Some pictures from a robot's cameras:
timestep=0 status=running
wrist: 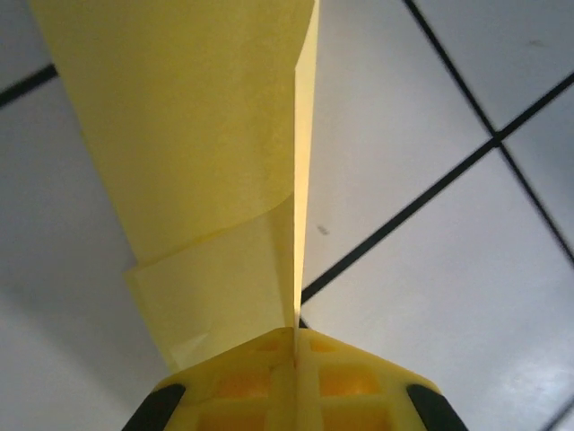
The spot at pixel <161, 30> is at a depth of 108 mm.
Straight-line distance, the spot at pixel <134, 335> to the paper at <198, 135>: 64 mm.
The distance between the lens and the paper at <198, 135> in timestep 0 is 110 mm.
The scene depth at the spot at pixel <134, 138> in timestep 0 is 107 mm.
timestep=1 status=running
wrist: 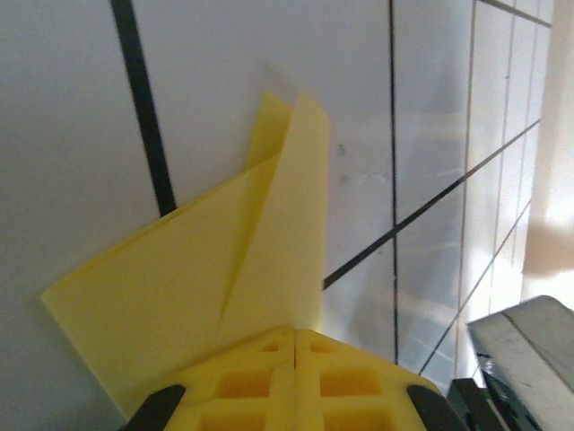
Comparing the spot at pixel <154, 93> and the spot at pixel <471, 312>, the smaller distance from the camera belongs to the spot at pixel <154, 93>.
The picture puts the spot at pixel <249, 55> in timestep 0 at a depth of 112 mm.
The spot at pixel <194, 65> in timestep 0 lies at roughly 109 mm from the camera.
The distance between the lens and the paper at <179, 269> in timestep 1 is 73 mm.
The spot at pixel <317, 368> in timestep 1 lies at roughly 71 mm from the camera.
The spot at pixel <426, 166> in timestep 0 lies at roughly 126 mm from the camera.
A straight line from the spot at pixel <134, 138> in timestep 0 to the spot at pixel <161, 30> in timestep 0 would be 34 mm long.
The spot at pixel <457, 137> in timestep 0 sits 129 mm from the camera.
